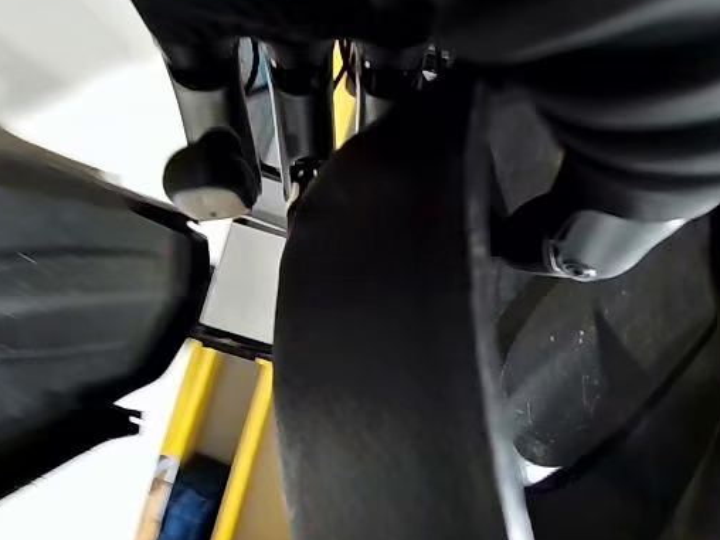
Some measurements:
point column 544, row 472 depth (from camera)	17.9 centimeters
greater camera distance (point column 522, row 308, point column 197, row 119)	Point column 522, row 308
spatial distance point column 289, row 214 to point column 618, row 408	19.0 centimeters
